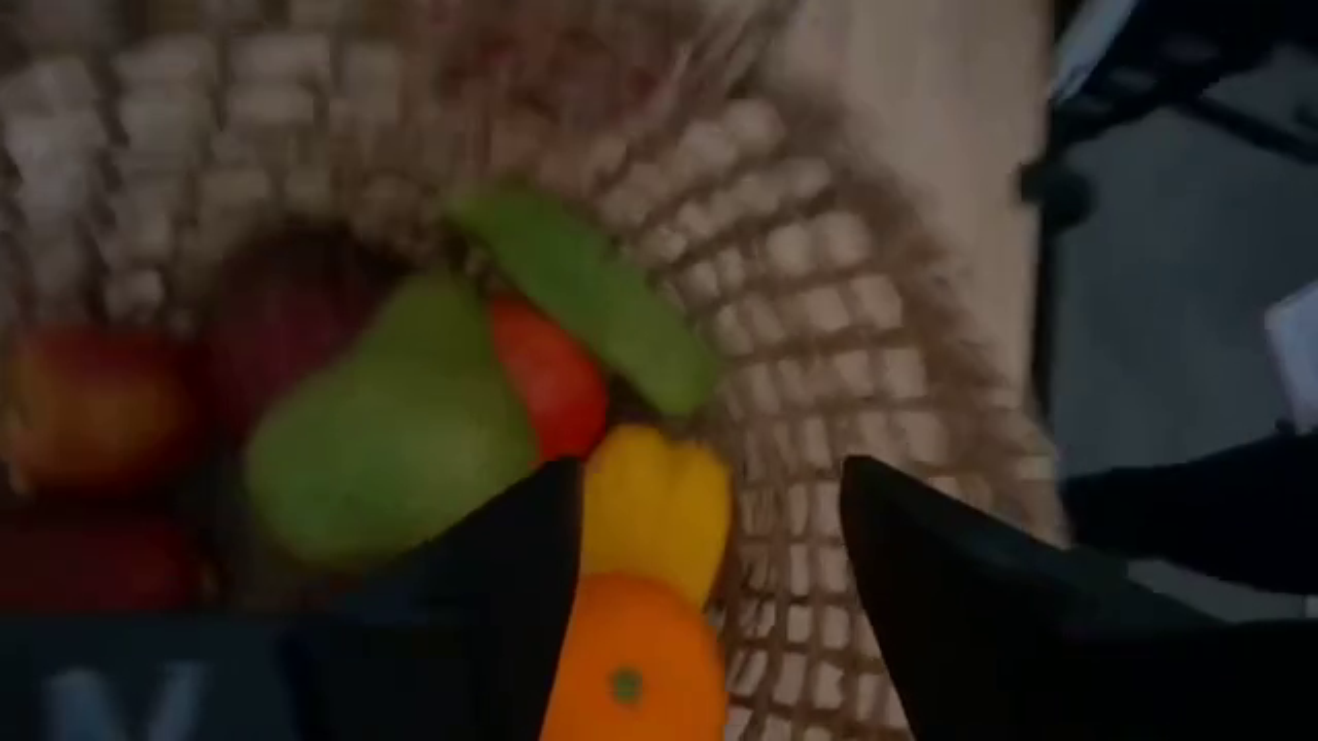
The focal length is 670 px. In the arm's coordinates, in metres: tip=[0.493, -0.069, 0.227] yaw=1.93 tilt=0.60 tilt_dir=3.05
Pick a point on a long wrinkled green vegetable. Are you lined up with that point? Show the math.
Long wrinkled green vegetable: pixel (546, 245)
Where the gripper would land, going straight down: (577, 497)
Offset right in the image ≈ -0.015 m
Offset up in the image ≈ 0.097 m
Image right, in the arm's axes = (cos(yaw), sin(yaw)) = (cos(1.93), sin(1.93)) = (-0.352, 0.936)
Image up, in the arm's axes = (-sin(yaw), cos(yaw)) = (-0.936, -0.352)
Move = offset right * image right + offset up * image up = -0.015 * (-0.352, 0.936) + 0.097 * (-0.936, -0.352) = (-0.086, -0.048) m
New position = tip + move = (0.493, -0.069) + (-0.086, -0.048) = (0.407, -0.117) m
Length of the move = sqrt((-0.086)^2 + (-0.048)^2) = 0.098 m
Lined up (within 0.02 m)? 0.098 >= 0.02, so no
